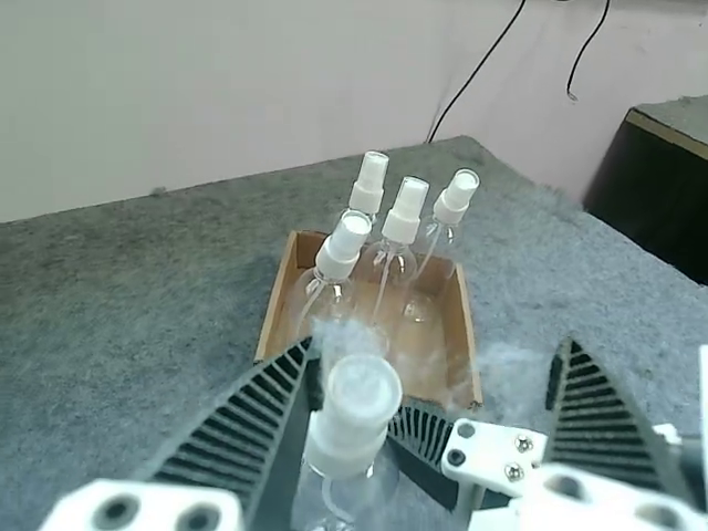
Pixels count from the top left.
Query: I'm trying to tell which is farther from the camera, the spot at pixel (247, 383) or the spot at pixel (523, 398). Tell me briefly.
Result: The spot at pixel (523, 398), it's more distant.
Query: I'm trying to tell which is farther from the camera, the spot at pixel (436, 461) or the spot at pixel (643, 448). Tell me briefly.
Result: The spot at pixel (436, 461), it's more distant.
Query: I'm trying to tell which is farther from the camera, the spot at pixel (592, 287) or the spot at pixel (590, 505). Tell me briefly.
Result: The spot at pixel (592, 287), it's more distant.
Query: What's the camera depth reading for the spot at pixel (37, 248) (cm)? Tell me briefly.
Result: Maybe 41.9 cm.
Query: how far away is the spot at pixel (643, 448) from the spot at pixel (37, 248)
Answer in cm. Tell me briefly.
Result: It comes to 46.1 cm.
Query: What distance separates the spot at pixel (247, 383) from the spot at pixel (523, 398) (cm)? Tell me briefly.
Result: Somewhere around 32.3 cm.
